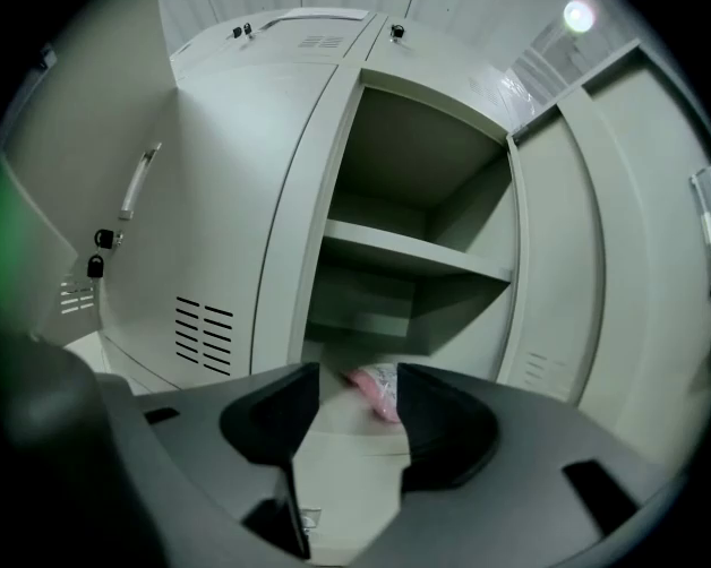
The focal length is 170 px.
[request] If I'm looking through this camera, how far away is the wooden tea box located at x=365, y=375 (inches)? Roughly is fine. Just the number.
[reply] Wooden tea box not visible
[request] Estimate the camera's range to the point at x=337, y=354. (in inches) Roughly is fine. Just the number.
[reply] 13
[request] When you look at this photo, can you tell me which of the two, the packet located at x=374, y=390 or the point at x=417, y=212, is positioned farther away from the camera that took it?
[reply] point at x=417, y=212
